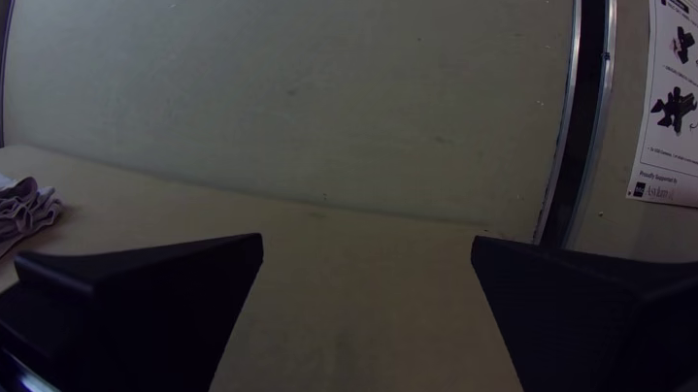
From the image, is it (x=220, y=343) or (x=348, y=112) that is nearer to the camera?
(x=220, y=343)

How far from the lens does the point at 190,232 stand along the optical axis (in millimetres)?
405

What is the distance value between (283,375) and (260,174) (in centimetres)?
41.0

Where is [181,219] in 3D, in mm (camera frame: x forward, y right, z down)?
(433, -239, 39)

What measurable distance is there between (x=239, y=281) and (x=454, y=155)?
0.510m

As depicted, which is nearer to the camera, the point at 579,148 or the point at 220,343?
the point at 220,343

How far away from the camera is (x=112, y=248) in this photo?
1.050 ft

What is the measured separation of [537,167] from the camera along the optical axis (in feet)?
1.788

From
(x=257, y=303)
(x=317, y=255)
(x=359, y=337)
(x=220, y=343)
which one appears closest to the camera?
(x=220, y=343)

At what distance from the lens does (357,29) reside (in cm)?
49.7

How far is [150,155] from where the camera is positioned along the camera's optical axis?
58.4cm

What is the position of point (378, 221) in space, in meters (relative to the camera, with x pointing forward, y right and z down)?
(0.534, 0.046, 0.042)

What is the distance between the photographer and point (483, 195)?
0.566 metres

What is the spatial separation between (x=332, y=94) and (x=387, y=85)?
0.092 metres

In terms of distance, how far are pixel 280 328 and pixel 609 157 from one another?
2.137 ft

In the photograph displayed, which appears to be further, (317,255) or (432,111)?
(432,111)

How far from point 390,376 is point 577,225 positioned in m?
0.543

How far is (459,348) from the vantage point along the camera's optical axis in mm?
268

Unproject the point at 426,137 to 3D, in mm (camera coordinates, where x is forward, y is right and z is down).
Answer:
(542, 130, -97)

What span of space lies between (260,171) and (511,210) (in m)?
0.462

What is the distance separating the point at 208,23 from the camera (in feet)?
1.660

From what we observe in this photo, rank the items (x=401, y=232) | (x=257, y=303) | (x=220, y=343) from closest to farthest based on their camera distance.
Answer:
1. (x=220, y=343)
2. (x=257, y=303)
3. (x=401, y=232)

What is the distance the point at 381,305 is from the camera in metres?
0.328
